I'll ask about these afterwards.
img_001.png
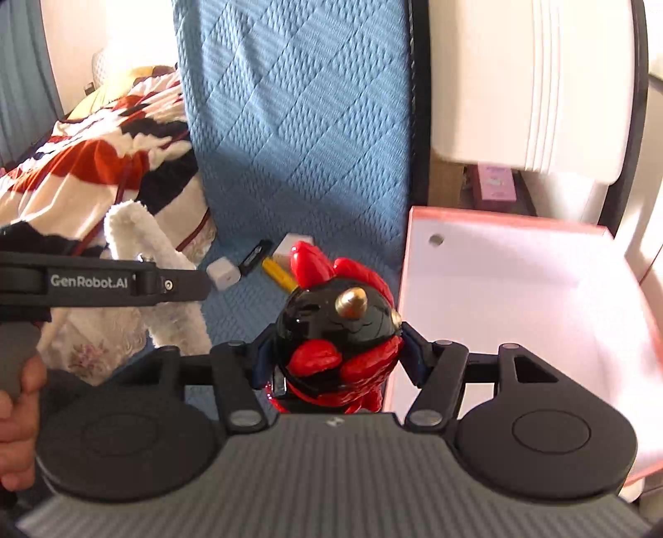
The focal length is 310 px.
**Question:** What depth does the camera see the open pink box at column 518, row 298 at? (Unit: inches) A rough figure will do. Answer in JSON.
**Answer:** {"answer_in": 15}

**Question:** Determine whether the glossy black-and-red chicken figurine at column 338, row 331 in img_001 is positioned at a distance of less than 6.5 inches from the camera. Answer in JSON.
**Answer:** {"answer": true}

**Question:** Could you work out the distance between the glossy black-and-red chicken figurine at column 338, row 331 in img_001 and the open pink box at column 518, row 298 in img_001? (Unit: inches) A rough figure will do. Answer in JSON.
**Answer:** {"answer_in": 16}

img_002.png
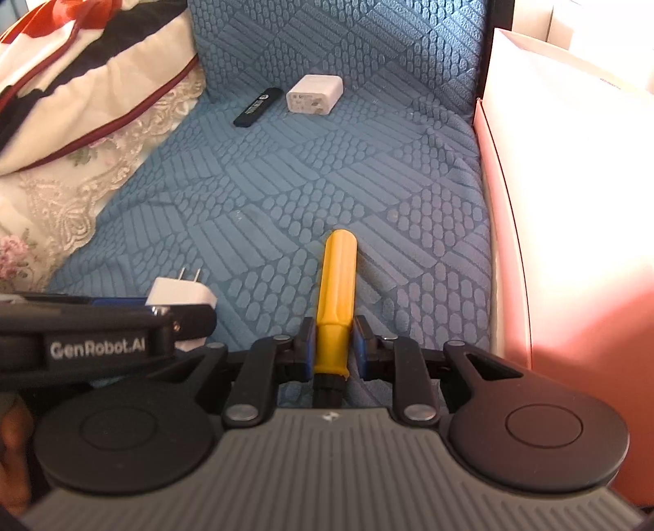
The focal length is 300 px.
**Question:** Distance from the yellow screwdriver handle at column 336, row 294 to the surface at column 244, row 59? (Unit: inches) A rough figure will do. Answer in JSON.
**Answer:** {"answer_in": 13}

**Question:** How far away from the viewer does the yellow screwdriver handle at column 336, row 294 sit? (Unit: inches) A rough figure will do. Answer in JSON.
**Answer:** {"answer_in": 6}

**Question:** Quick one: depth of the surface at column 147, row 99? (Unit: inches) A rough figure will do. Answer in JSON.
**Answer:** {"answer_in": 11}

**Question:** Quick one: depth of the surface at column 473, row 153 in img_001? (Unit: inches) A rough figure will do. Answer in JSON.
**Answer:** {"answer_in": 14}

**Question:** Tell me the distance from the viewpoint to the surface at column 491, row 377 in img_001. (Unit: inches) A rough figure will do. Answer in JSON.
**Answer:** {"answer_in": 3}

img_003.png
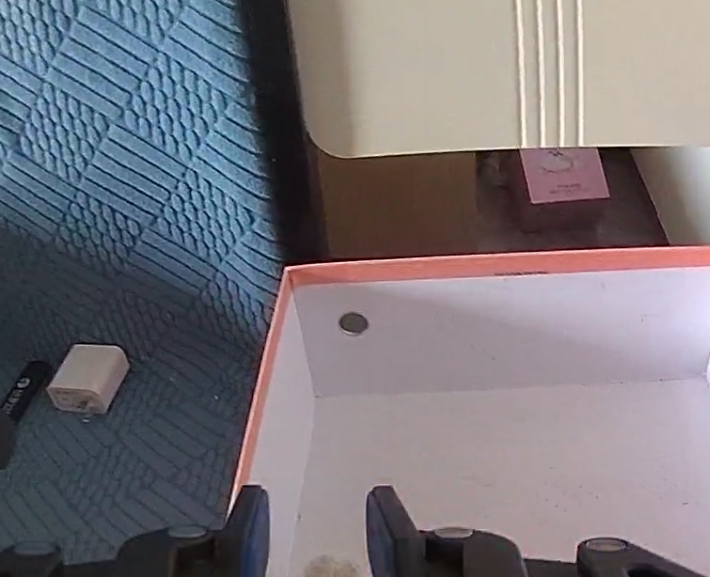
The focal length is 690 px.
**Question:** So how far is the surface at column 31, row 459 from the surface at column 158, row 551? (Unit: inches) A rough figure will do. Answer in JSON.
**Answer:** {"answer_in": 18}

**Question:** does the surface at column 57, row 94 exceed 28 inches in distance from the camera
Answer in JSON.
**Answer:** {"answer": false}

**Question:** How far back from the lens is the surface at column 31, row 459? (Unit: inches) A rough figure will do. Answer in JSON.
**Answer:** {"answer_in": 19}

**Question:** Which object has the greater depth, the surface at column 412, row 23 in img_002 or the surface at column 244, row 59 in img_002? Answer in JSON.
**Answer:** {"answer": "surface at column 244, row 59 in img_002"}

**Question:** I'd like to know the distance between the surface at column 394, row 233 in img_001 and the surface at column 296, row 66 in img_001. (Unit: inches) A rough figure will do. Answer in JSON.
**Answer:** {"answer_in": 11}

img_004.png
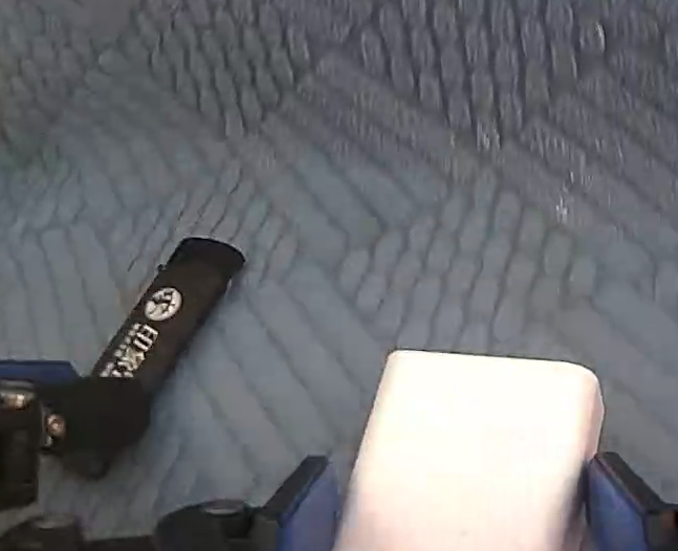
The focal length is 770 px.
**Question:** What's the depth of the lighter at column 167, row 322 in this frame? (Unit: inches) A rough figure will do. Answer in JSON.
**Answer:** {"answer_in": 9}

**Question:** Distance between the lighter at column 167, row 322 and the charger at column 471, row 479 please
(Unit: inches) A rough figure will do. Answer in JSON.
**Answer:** {"answer_in": 5}

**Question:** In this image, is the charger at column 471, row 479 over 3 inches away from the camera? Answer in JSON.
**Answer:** {"answer": true}

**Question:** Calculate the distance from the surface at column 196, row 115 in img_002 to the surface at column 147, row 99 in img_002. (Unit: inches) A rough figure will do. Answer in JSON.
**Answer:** {"answer_in": 3}

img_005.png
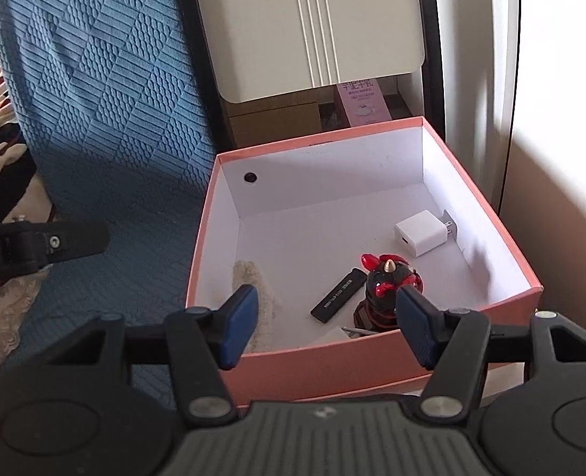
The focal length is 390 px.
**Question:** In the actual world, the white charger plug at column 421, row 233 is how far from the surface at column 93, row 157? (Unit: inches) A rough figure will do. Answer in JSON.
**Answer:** {"answer_in": 21}

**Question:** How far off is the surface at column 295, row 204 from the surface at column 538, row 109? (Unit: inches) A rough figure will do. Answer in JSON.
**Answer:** {"answer_in": 15}

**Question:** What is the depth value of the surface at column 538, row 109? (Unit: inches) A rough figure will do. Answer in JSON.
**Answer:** {"answer_in": 17}

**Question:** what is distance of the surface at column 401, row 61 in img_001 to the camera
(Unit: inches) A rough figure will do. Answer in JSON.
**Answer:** {"answer_in": 12}

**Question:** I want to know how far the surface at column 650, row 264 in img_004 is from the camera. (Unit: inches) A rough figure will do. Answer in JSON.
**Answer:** {"answer_in": 9}

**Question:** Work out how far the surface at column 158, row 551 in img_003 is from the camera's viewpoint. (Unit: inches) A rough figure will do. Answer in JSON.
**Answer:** {"answer_in": 3}

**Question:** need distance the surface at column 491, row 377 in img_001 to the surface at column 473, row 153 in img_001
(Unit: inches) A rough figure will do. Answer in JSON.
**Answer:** {"answer_in": 13}

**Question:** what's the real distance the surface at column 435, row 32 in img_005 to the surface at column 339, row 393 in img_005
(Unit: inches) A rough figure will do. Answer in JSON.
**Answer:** {"answer_in": 18}

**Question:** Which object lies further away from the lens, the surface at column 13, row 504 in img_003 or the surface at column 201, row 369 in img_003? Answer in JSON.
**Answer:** {"answer": "surface at column 201, row 369 in img_003"}

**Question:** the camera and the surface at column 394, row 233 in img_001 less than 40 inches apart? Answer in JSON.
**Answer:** {"answer": true}

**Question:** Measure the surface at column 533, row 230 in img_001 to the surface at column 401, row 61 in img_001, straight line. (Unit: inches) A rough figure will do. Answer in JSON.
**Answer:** {"answer_in": 11}

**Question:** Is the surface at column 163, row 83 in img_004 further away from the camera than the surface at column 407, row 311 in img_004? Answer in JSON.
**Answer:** {"answer": true}

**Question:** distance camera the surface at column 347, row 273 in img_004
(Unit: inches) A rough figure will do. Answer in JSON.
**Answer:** {"answer_in": 10}

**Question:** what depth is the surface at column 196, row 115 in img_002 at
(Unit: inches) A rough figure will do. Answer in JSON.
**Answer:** {"answer_in": 13}

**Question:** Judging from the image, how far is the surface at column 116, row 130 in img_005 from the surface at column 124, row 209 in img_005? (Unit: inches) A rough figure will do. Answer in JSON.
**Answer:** {"answer_in": 6}

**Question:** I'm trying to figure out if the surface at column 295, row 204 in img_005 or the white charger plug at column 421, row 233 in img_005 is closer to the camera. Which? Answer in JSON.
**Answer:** {"answer": "white charger plug at column 421, row 233 in img_005"}

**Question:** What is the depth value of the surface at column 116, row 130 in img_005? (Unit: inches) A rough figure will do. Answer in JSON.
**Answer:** {"answer_in": 22}

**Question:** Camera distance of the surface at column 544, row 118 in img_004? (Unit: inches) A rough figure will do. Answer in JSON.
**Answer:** {"answer_in": 9}

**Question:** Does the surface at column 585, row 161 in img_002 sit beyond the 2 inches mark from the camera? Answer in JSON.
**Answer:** {"answer": true}

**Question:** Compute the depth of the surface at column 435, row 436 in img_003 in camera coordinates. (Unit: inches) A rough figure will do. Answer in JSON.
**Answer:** {"answer_in": 18}

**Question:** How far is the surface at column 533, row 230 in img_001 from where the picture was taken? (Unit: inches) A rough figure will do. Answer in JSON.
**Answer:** {"answer_in": 14}

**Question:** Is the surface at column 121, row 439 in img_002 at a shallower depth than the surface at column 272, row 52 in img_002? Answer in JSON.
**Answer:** {"answer": true}

